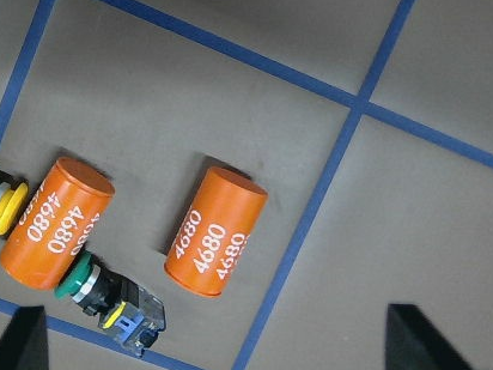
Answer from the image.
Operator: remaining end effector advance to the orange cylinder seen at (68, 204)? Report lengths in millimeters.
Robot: 198 millimeters.
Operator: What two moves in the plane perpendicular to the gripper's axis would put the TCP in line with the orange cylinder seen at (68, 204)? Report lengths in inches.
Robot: 3.3 inches to the left, then 0.9 inches down.
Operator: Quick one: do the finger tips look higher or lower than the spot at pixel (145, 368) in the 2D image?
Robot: Higher.
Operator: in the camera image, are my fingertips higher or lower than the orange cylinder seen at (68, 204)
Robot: Lower.
